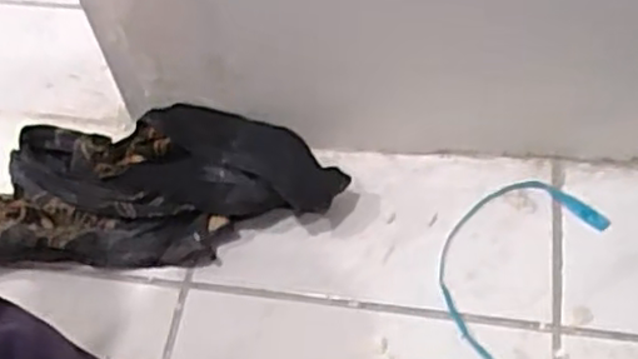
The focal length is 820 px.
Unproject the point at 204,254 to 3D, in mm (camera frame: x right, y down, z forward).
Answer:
(-97, 63, 693)

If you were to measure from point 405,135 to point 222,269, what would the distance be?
201 millimetres

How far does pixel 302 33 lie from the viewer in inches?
25.27

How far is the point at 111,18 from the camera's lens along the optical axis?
641 millimetres

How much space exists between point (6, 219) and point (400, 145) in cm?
34.9

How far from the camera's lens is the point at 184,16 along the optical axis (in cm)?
63.2

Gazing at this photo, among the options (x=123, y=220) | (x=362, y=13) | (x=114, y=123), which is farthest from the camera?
(x=114, y=123)

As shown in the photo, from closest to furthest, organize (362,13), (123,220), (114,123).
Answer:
(362,13), (123,220), (114,123)

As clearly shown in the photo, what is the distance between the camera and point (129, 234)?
0.690 meters

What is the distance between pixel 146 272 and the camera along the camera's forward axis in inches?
27.51

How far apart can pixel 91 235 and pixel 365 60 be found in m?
0.270

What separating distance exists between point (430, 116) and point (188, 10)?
0.231m

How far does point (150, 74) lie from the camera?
68.0 cm

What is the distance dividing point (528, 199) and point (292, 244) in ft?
0.681

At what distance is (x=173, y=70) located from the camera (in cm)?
67.6

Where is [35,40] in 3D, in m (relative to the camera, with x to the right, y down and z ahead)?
(-0.300, -0.147, 0.865)

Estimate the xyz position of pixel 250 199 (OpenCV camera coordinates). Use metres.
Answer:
(-0.056, 0.016, 0.674)

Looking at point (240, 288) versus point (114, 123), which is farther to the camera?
point (114, 123)

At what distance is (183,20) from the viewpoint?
635mm

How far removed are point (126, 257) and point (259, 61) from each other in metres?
0.196

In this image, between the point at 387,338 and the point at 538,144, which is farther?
the point at 538,144

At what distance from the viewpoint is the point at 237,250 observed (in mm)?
704
